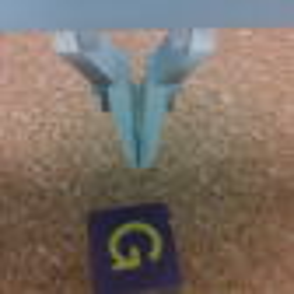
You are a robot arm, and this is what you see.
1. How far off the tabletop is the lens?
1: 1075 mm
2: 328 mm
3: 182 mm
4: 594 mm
3
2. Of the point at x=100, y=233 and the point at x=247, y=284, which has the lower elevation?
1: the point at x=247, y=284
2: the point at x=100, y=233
1
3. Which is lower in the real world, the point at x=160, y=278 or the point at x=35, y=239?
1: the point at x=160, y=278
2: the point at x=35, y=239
2
